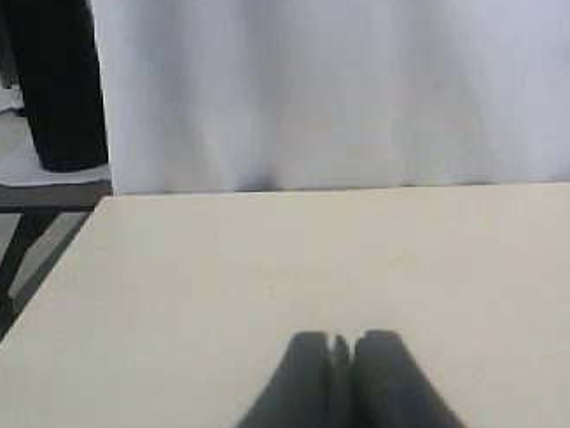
1. what depth is the spot at (9, 226) at
A rough figure will do. Tell me briefly.
37 in or so.
2. what depth is the spot at (472, 112) at
A rough figure will do. Tell me briefly.
25 in or so.
3. what depth is the spot at (481, 207) at
A rough figure will do. Tell me briefly.
25 in or so.
4. what depth is the spot at (159, 386) at
A rough figure will do. Tell me briefly.
19 in or so.
5. what depth is the spot at (312, 93) at
A rough figure will do. Tell me briefly.
25 in or so.
